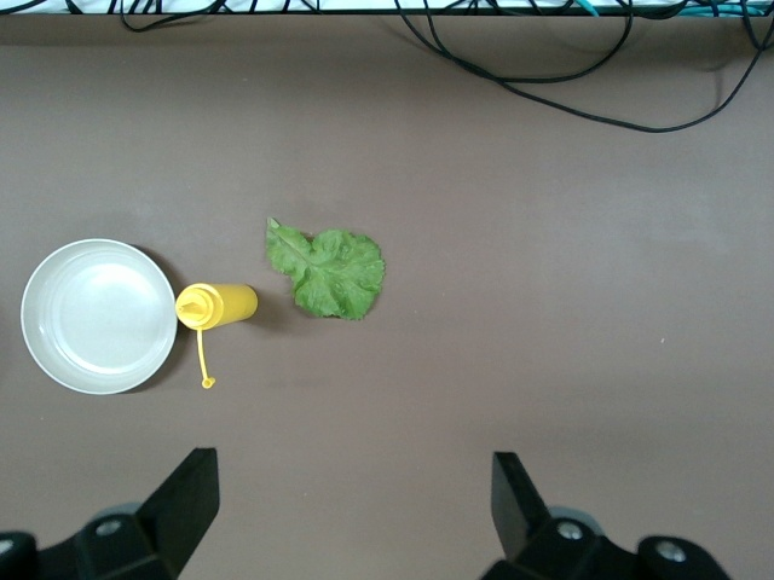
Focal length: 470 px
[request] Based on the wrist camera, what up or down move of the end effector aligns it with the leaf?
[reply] 38 mm up
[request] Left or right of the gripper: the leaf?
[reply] left
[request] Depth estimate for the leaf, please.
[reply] roughly 599 mm
